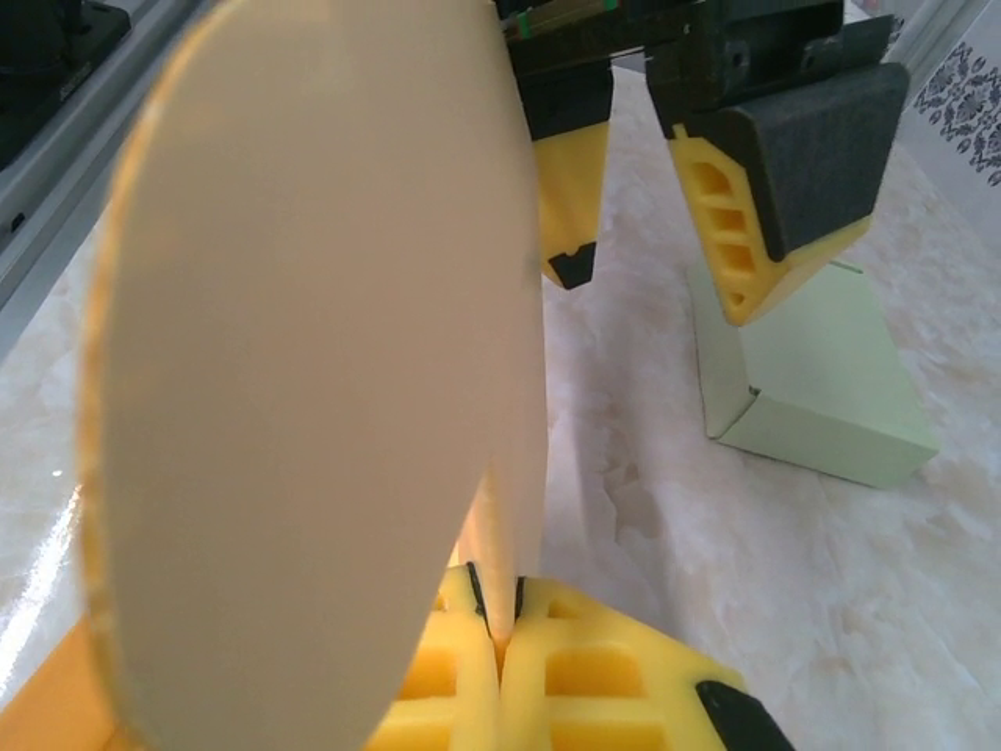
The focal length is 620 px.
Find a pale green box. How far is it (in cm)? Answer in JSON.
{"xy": [807, 387], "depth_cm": 31.1}
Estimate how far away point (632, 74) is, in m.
0.630
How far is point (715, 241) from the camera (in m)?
0.154
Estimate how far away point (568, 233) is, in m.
0.232
